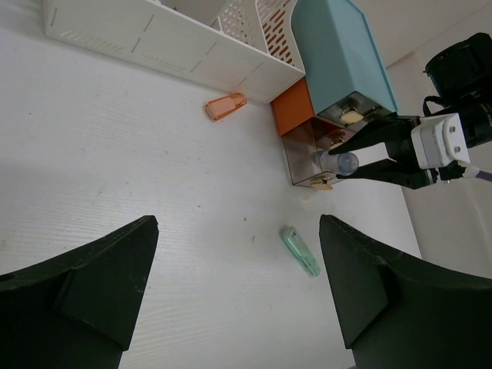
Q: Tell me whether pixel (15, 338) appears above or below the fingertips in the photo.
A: below
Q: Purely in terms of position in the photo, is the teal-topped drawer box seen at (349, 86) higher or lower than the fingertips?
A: higher
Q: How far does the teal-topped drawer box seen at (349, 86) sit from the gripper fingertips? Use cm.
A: 34.0
